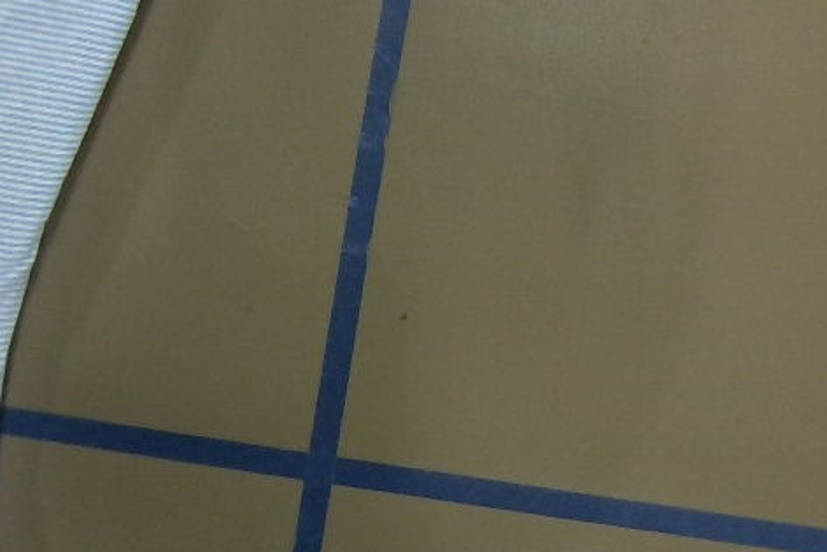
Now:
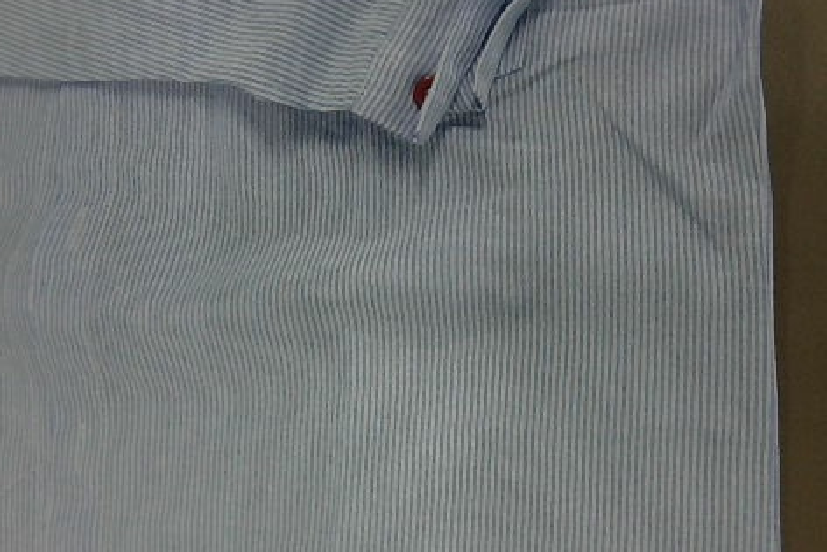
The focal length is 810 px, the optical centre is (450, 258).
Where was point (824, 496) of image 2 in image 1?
out of view
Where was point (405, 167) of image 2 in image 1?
out of view
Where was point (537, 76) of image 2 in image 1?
out of view
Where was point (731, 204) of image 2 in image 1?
out of view
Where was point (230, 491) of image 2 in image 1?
out of view
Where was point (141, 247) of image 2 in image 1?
out of view
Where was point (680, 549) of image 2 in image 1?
out of view
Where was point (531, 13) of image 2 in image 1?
out of view
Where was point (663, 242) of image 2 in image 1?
out of view
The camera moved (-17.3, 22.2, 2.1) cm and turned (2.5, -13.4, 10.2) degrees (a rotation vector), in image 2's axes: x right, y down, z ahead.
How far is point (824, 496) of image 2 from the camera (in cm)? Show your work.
Same point in image 1: out of view, so can't triangulate
Depth ≈ 26.8 cm
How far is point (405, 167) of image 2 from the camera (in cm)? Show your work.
Same point in image 1: out of view, so can't triangulate
Depth ≈ 30.3 cm
